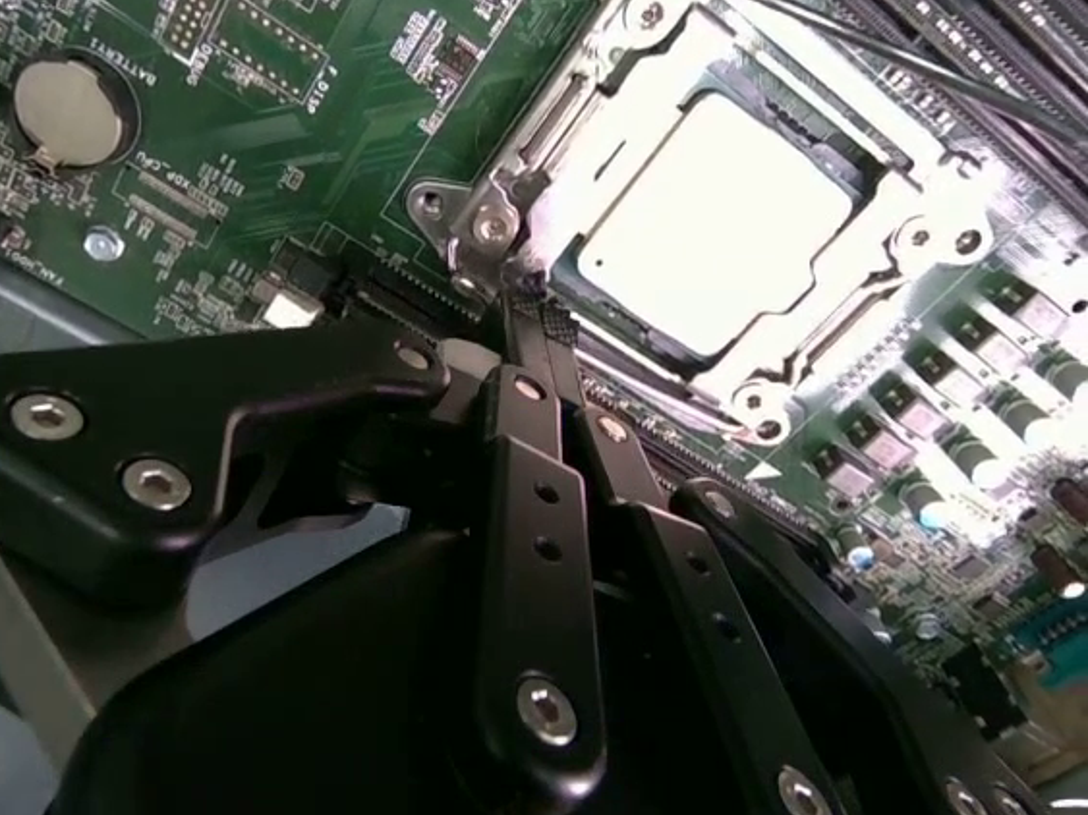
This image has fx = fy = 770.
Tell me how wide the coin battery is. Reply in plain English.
2.3 cm, roughly.
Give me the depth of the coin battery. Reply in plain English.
Approximately 14.2 cm.
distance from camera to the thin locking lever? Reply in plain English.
Approximately 13.7 cm.
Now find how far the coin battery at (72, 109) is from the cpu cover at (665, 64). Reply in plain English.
That's roughly 10.9 cm.
